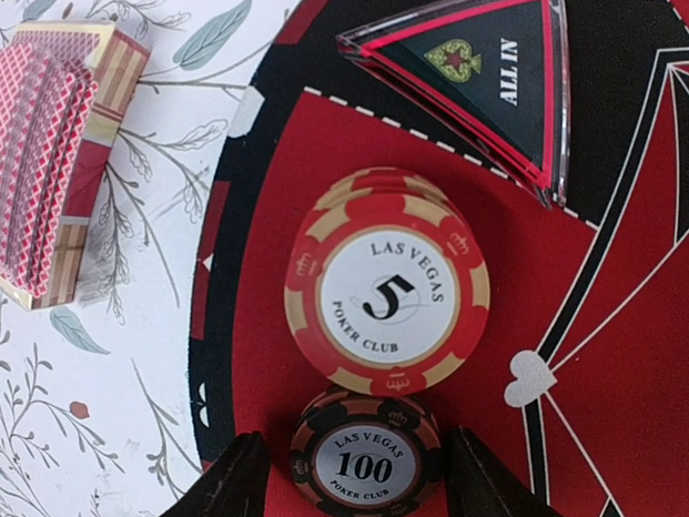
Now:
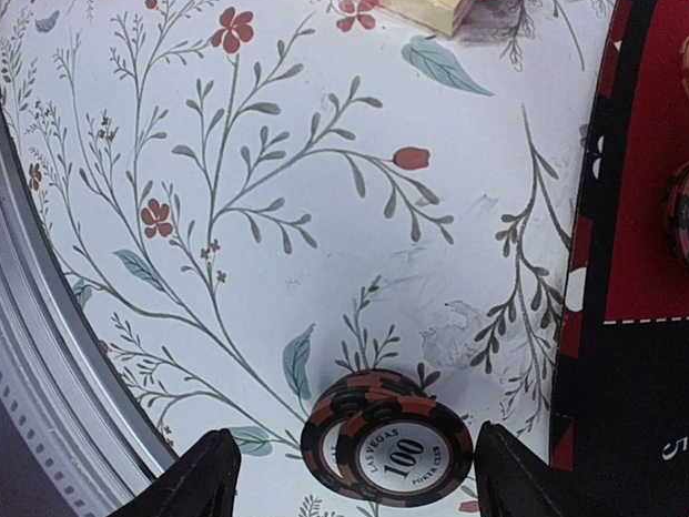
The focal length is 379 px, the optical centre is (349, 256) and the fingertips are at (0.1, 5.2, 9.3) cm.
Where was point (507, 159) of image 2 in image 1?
[134, 409]
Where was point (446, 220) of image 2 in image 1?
[114, 456]
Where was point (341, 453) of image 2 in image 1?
out of view
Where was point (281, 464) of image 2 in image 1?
out of view
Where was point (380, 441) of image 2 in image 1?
out of view
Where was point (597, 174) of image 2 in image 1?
[207, 423]
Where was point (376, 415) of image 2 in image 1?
out of view
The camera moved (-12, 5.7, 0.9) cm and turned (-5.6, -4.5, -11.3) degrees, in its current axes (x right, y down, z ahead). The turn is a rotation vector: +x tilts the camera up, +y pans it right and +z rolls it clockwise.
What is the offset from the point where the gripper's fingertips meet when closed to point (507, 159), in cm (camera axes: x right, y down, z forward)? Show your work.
Match in image 1: (134, 409)
Lens distortion: too large to triangulate
Depth: about 10.7 cm
Right of the camera: about 4.9 cm
Down from the camera: about -3.0 cm
From the fingertips = (right, down, depth) - fingertips = (4.9, -3.0, 10.7) - (0.1, 5.2, 9.3) = (4.8, -8.2, 1.4) cm
Between the fingers? no
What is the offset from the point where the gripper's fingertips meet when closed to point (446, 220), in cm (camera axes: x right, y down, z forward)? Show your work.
Match in image 1: (114, 456)
Lens distortion: too large to triangulate
Depth: about 11.3 cm
Right of the camera = (x - centre x) * depth / focal length = (446 - 349) * 11.3 / 379 = 2.9 cm
Down from the camera = (y - centre y) * depth / focal length = (220 - 256) * 11.3 / 379 = -1.1 cm
From the fingertips = (right, down, depth) - fingertips = (2.9, -1.1, 11.3) - (0.1, 5.2, 9.3) = (2.8, -6.3, 2.0) cm
Between the fingers? no
